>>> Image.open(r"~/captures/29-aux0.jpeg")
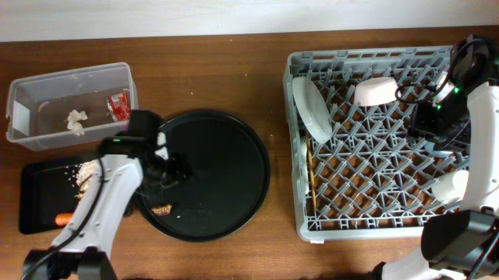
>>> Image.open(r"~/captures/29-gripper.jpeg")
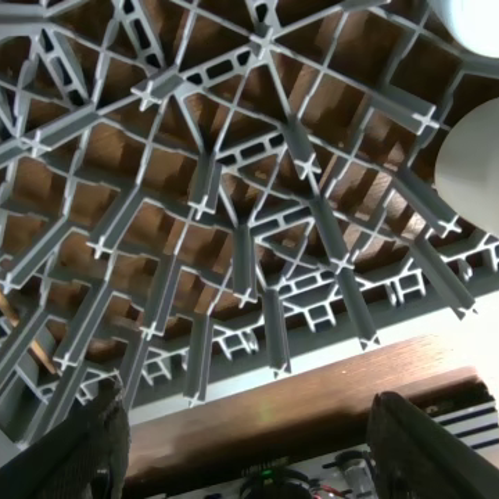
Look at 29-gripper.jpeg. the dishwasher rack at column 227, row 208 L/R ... left
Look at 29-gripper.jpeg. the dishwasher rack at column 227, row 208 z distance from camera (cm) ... 29
